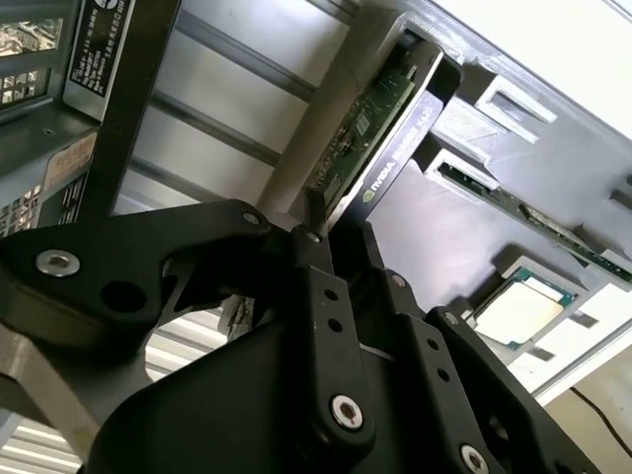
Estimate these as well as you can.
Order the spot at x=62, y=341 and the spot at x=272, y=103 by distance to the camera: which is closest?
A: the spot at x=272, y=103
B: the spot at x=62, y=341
B: the spot at x=62, y=341
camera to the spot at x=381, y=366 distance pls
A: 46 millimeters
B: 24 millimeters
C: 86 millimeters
C: 86 millimeters
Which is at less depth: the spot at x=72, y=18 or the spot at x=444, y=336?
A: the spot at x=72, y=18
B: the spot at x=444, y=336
B: the spot at x=444, y=336
